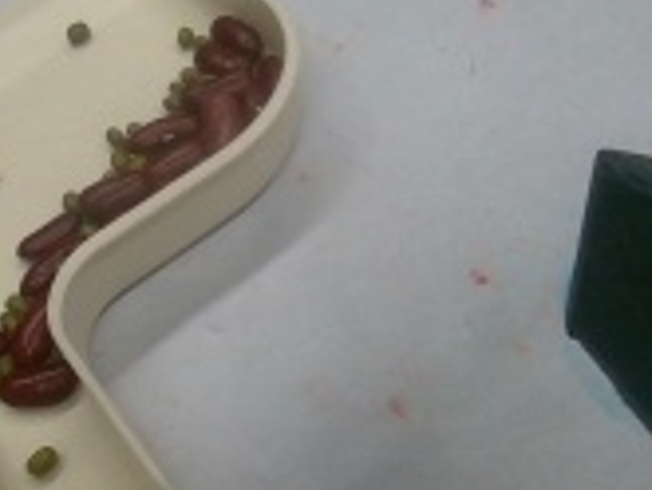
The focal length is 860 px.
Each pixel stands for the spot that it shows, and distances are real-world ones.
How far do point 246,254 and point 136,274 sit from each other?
0.87 inches

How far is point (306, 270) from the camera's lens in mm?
165

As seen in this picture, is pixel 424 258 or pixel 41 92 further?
pixel 41 92

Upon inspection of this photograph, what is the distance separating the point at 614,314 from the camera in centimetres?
10.3

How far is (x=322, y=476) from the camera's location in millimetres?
142

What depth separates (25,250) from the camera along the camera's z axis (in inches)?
6.73

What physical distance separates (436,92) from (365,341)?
0.199ft

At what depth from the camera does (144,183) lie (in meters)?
0.173

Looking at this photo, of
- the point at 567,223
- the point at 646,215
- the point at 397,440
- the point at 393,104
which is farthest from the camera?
the point at 393,104

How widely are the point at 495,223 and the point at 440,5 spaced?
0.203 ft

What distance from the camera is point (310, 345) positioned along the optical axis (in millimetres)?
156

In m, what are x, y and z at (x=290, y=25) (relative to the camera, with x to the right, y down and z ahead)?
(-0.008, -0.044, 0.175)

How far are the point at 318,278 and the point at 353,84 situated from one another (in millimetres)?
50

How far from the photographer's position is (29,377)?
15.3cm

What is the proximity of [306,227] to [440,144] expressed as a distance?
0.107ft

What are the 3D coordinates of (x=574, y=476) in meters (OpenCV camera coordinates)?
(0.038, 0.036, 0.138)

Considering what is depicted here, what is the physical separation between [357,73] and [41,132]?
0.073 meters

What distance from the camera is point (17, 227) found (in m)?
0.178

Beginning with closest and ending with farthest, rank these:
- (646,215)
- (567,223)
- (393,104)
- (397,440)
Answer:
(646,215) < (397,440) < (567,223) < (393,104)

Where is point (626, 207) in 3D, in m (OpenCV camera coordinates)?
(0.033, -0.004, 0.100)

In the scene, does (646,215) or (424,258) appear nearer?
(646,215)

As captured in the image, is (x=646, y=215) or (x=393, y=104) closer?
(x=646, y=215)

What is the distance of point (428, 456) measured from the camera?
0.466 ft
